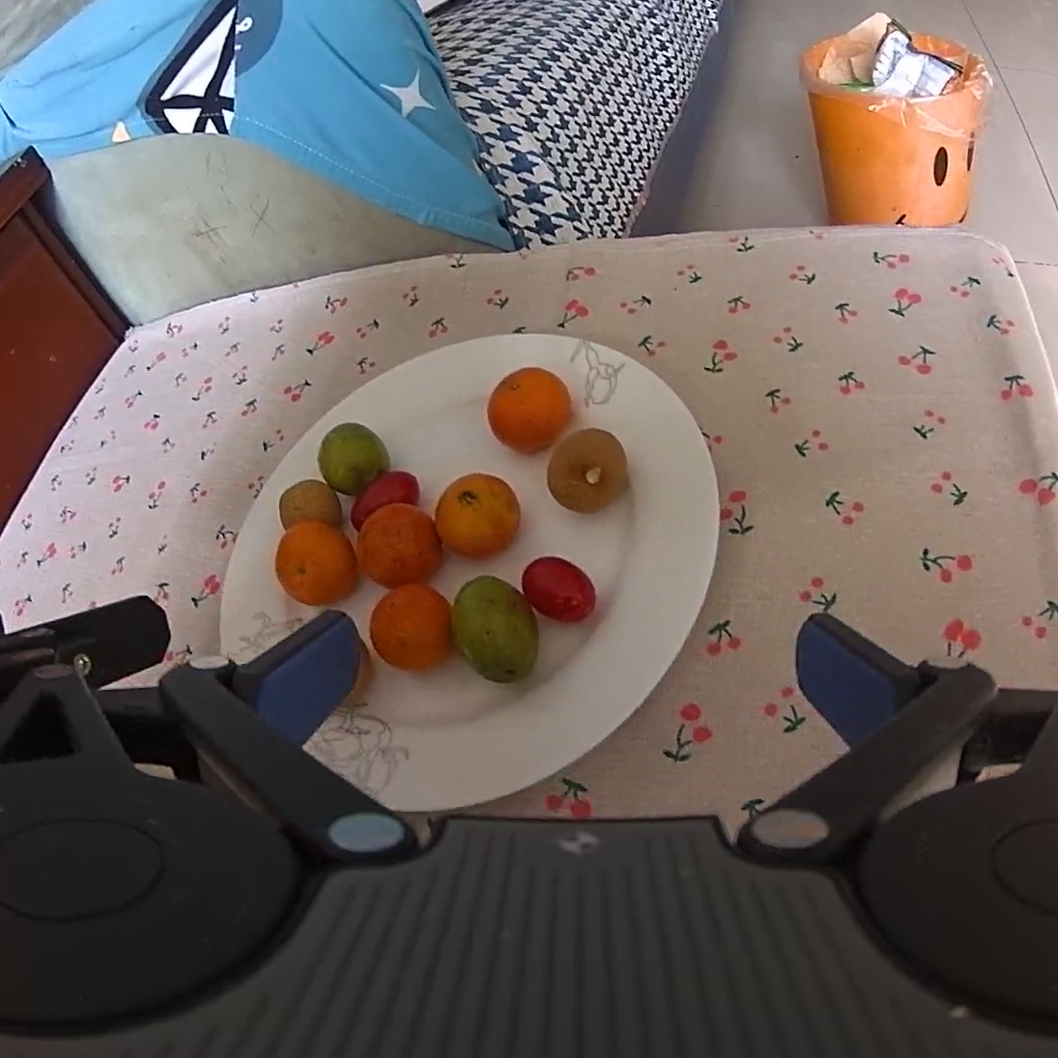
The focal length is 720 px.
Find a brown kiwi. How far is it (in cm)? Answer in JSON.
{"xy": [588, 471], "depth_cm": 25.4}
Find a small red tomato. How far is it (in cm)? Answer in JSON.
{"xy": [557, 588], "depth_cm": 22.9}
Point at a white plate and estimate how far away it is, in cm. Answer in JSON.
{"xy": [443, 737], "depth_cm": 21.9}
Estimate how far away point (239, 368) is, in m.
0.401
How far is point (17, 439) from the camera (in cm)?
39.9
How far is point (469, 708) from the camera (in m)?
0.227
